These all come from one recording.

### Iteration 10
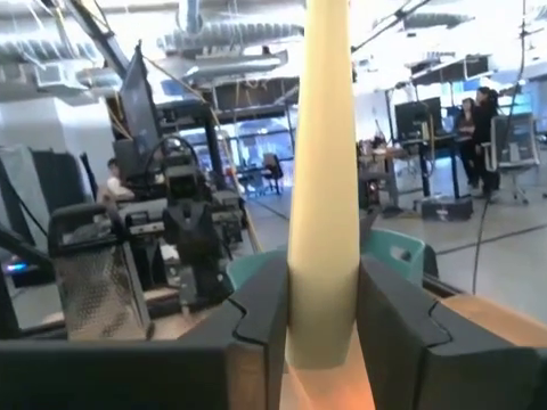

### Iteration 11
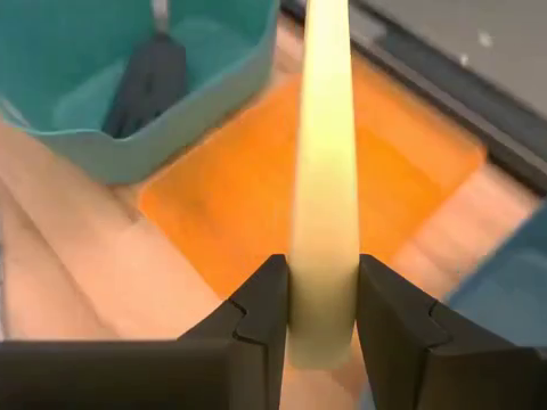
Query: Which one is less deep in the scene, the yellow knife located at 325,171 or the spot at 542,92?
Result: yellow knife located at 325,171
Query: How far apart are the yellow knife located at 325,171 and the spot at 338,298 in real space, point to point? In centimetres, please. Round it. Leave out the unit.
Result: 3
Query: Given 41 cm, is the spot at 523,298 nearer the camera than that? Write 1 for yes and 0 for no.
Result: 1
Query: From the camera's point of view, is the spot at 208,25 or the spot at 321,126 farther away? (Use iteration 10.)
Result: spot at 208,25
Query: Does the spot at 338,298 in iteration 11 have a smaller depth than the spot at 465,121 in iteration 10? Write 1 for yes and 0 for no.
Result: 1
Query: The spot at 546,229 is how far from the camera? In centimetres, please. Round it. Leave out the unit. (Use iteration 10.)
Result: 318
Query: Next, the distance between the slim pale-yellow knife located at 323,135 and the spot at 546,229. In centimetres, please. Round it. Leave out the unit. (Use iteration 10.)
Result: 394
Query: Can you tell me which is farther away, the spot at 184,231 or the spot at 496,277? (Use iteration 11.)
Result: spot at 184,231
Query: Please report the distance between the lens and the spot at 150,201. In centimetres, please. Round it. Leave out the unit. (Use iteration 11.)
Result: 37
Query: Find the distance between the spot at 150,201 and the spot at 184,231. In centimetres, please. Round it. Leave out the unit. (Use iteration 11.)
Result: 5
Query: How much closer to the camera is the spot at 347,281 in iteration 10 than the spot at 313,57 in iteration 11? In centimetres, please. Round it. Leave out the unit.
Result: 3
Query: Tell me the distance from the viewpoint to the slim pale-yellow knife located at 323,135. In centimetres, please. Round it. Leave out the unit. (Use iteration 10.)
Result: 10
